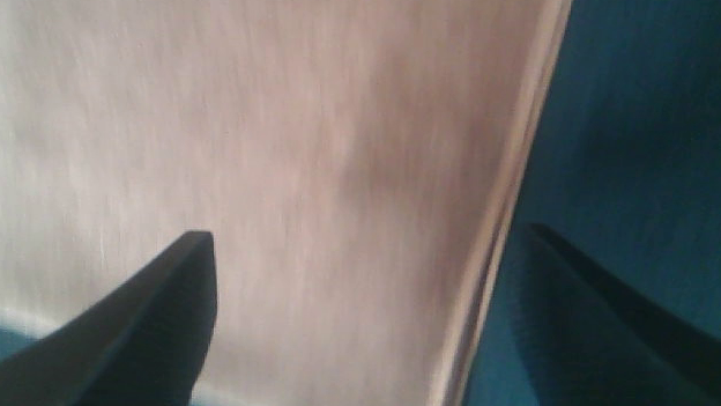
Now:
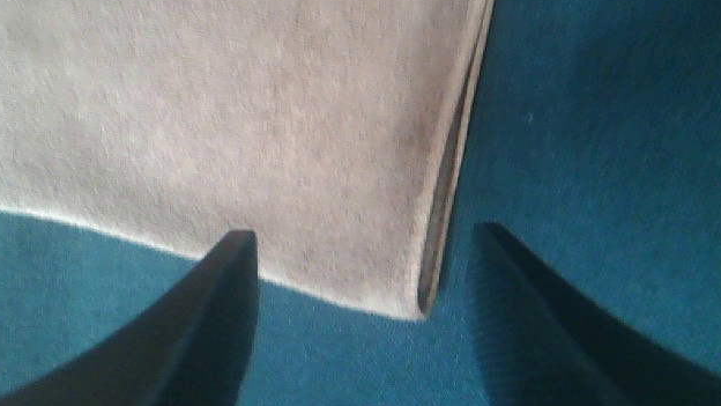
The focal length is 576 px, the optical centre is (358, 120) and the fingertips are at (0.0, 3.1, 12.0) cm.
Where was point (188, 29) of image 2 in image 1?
[202, 143]
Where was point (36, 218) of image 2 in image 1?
[20, 325]
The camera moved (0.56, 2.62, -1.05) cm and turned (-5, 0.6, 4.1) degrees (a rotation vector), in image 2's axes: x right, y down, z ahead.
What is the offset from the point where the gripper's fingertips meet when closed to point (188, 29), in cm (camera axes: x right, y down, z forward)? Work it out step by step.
Match in image 1: (202, 143)
Lens distortion: small
With the camera's turn undone = (202, 143) rotated by (5, -0.6, -4.1) degrees = (196, 104)
Shift in y = 104 - 29 = 75 px
Pixels from centre = 104 - 120 = -16 px
Depth = (focal length × move down - pixels from centre × move ahead) / shift = (576 × 2.62 - (-16) × (-1.05)) / 75 = (1509.12 - 16.8) / 75 = 1492.32 / 75 = 19.9 cm
Right of the camera = (x - centre x) × depth / focal length = (188 - 358) × 19.9 / 576 = -5.9 cm
Down from the camera = (y - centre y) × depth / focal length = (29 - 120) × 19.9 / 576 = -3.1 cm
From the fingertips = (right, down, depth) - fingertips = (-5.9, -3.1, 19.9) - (0.0, 3.1, 12.0) = (-5.9, -6.2, 7.9) cm
Between the fingers? no
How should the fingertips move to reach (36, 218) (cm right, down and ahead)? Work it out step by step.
Match in image 1: (20, 325)
Lens distortion: small
With the camera's turn undone = (20, 325) rotated by (5, -0.6, -4.1) degrees = (35, 294)
Shift in y = 294 - 218 = 76 px
Pixels from centre = 294 - 120 = 174 px
Depth = (focal length × move down - pixels from centre × move ahead) / shift = (576 × 2.62 - 174 × (-1.05)) / 76 = (1509.12 - (-182.7)) / 76 = 1691.82 / 76 = 22.3 cm
Right of the camera ≈ -12.3 cm
Down from the camera ≈ 3.7 cm
From the fingertips = (right, down, depth) - fingertips = (-12.3, 3.7, 22.3) - (0.0, 3.1, 12.0) = (-12.3, 0.6, 10.3) cm
Between the fingers? no
